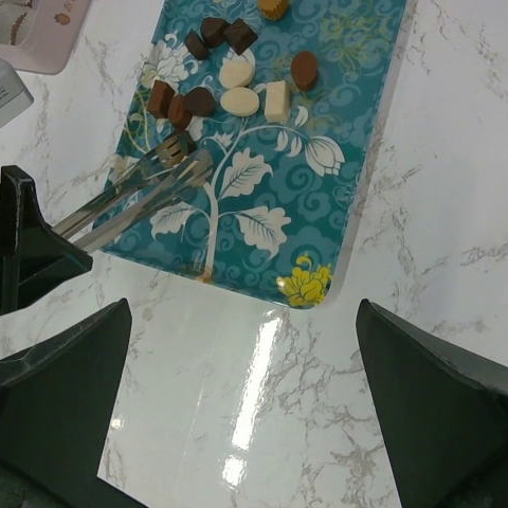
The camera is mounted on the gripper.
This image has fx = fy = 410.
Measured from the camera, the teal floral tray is 369 mm away.
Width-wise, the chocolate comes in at 39 mm.
